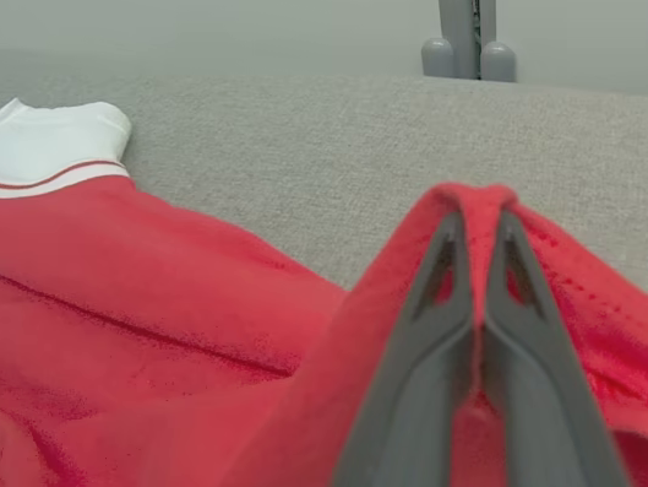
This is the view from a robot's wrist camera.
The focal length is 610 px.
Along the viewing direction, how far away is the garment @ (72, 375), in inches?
I'd estimate 8.9 inches.

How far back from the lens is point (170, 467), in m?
I'd say 0.184 meters.

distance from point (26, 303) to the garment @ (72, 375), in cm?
~4.9 centimeters

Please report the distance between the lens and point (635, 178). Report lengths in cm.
Looks like 25.1 centimeters.

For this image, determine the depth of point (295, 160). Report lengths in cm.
About 31.3 centimeters from the camera.

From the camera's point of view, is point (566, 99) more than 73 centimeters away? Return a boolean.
False

